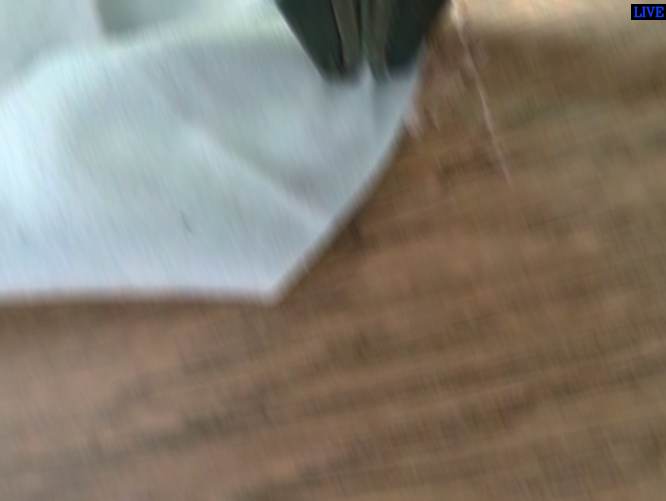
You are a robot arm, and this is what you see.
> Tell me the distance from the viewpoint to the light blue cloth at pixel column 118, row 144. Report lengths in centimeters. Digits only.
8.7
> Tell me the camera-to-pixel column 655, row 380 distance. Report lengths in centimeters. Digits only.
6.1
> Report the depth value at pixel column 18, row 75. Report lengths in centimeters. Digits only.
12.8
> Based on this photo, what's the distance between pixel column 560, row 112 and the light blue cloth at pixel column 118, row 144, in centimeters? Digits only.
5.9
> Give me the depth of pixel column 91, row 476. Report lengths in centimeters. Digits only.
7.9
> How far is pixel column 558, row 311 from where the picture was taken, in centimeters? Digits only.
6.8
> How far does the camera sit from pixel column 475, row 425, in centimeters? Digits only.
6.6
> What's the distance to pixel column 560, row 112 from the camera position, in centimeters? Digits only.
8.0
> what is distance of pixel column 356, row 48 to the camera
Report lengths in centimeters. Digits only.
8.2
